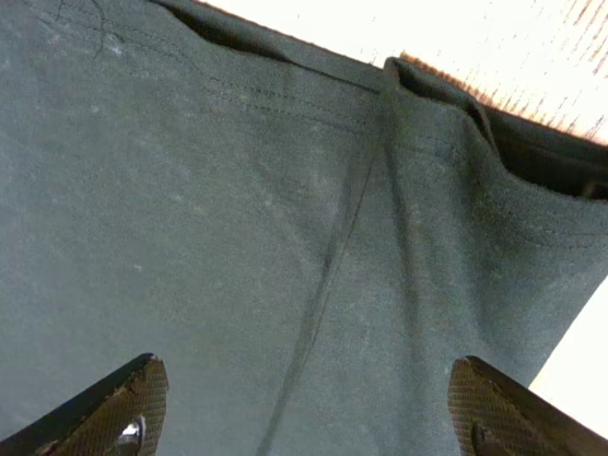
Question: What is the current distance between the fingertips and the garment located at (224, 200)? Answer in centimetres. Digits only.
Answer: 11.4

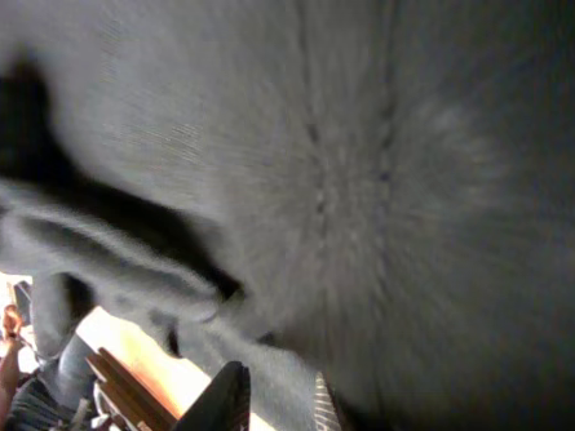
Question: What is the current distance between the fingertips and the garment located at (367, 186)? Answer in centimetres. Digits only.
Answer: 5.1

